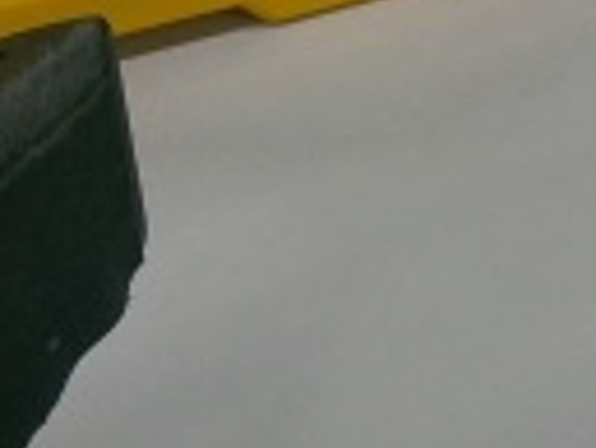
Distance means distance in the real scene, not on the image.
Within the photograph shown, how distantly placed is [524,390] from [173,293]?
6.5cm

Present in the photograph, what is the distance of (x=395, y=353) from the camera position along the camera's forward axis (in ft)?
0.600

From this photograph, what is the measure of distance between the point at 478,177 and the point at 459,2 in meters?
0.068

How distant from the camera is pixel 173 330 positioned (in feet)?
0.613

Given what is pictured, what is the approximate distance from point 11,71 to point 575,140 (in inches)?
6.58

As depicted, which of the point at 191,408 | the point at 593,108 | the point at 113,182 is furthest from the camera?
the point at 593,108

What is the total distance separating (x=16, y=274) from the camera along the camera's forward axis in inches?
2.98

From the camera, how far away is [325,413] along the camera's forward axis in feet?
0.574

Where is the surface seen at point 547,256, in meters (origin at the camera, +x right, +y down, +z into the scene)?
(0.050, 0.007, 0.199)

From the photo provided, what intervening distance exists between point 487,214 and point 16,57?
5.51 inches

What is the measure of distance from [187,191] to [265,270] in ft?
0.087

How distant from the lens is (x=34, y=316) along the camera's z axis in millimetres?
78

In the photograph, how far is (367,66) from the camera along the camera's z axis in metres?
0.240

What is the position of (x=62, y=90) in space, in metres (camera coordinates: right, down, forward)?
(-0.017, -0.010, 0.081)

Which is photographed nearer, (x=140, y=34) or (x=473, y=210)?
(x=473, y=210)

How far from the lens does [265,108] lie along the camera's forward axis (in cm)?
22.8

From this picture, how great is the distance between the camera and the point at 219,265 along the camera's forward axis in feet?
0.648

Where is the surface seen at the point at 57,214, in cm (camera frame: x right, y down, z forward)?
(-1.7, -0.1, 7.9)

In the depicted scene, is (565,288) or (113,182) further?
(565,288)

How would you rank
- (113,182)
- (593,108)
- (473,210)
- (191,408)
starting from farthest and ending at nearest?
(593,108) > (473,210) > (191,408) > (113,182)

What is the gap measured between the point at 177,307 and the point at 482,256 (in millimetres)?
57

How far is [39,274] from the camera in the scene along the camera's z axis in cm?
7.8
